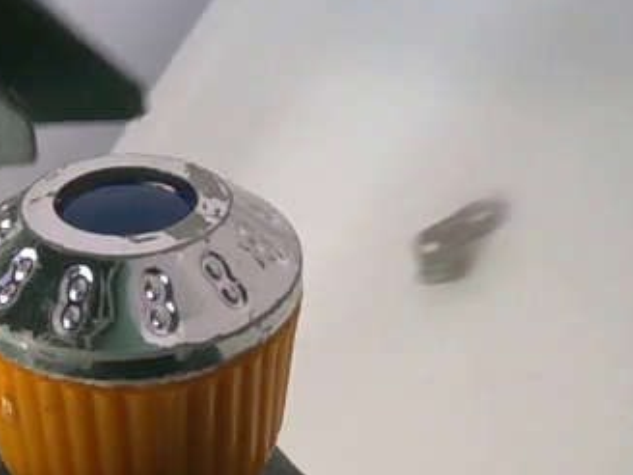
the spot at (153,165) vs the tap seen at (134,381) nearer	tap seen at (134,381)
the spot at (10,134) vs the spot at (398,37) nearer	spot at (10,134)
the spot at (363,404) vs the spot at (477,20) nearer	spot at (363,404)
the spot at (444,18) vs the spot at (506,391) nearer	spot at (506,391)
